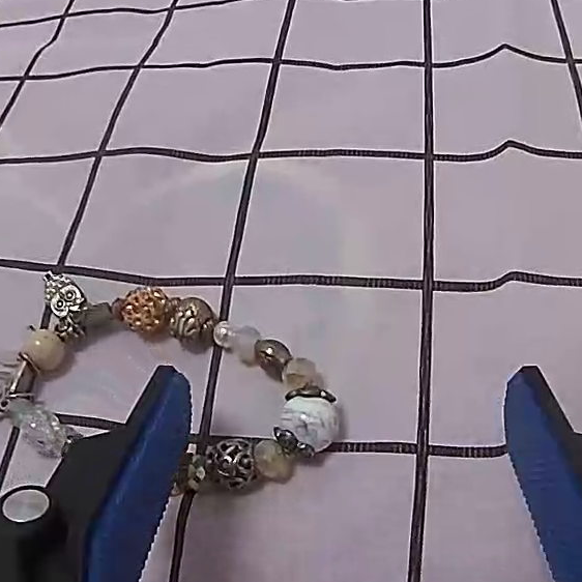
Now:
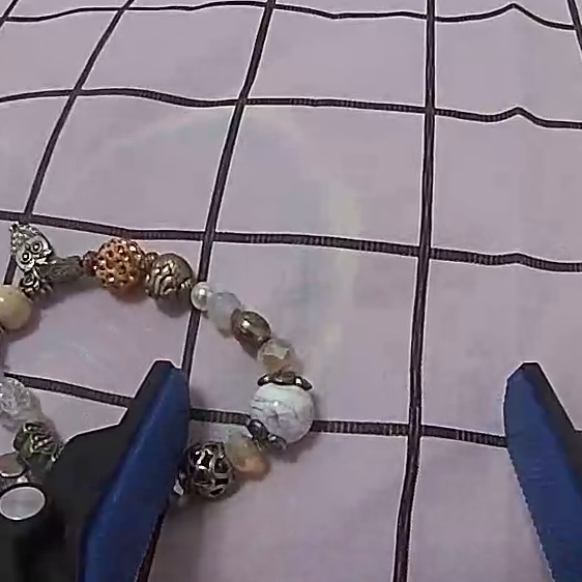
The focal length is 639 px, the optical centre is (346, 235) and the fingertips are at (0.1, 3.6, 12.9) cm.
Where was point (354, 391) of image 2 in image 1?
[369, 409]
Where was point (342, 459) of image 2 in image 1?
[356, 476]
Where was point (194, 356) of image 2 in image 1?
[217, 386]
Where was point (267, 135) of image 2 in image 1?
[279, 186]
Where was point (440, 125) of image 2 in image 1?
[439, 170]
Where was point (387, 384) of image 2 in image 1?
[399, 404]
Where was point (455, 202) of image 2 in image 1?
[454, 237]
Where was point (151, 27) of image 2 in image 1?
[167, 85]
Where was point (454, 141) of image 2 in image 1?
[452, 182]
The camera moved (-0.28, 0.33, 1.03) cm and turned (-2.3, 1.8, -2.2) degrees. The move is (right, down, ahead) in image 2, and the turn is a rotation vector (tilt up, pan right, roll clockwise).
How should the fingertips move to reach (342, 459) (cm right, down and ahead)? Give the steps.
Same point in image 1: (356, 476)
Lens distortion: noticeable, but triangulation still works here
Corrected for the turn = (356, 476) rotated by (2.3, -1.8, 2.2) degrees = (327, 447)
Disparity in x = 327 - 342 = -15 px
Pixels from centre = 327 - 346 = -19 px
Depth = (focal length * move right - pixels from centre * move ahead) / disparity = (639 * (-0.28) - (-19) * 1.03) / (-15) = (-178.92 - (-19.57)) / (-15) = -159.35 / (-15) = 10.6 cm
Right of the camera ≈ -0.1 cm
Down from the camera ≈ 3.9 cm
From the fingertips = (right, down, depth) - fingertips = (-0.1, 3.9, 10.6) - (0.1, 3.6, 12.9) = (-0.2, 0.3, -2.3) cm
Between the fingers? yes
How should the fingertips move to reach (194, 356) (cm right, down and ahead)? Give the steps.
Same point in image 1: (217, 386)
Lens distortion: small
Corrected for the turn = (217, 386) rotated by (2.3, -1.8, 2.2) degrees = (192, 355)
Disparity in x = 192 - 194 = -2 px, too small to triangulate
Depth ≈ 11.8 cm
Right of the camera = (x - centre x) * depth / focal length = (194 - 346) * 11.8 / 639 = -2.8 cm
Down from the camera = (y - centre y) * depth / focal length = (356 - 235) * 11.8 / 639 = 2.2 cm
From the fingertips = (right, down, depth) - fingertips = (-2.8, 2.2, 11.8) - (0.1, 3.6, 12.9) = (-2.9, -1.4, -1.1) cm
Between the fingers? maybe
